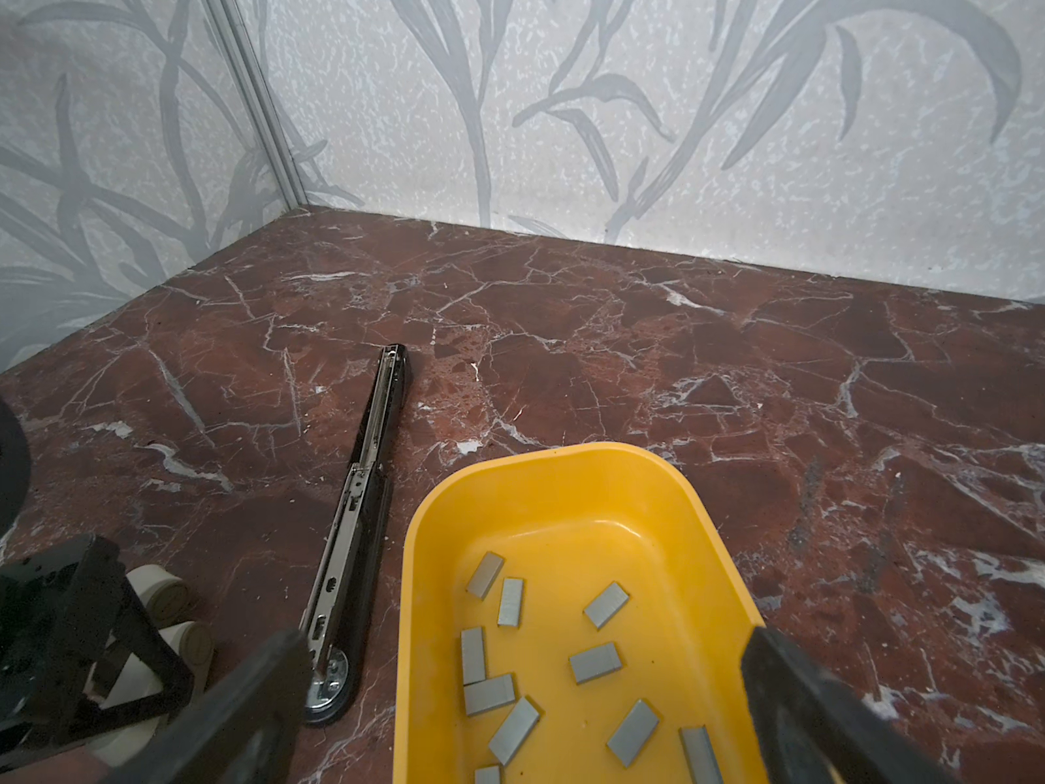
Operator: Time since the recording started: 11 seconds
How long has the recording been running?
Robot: 11 seconds
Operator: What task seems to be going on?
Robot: Loading staples into a stapler
Operator: Measure the object at (362, 489) for me, longest side. In millimeters, please.
Robot: Somewhere around 275 mm.
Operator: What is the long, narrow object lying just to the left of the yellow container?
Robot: It looks like an opened stapler, black with metal parts.
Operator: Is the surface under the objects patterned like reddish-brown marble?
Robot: Yes, it has a reddish-brown marble pattern with pale veins.
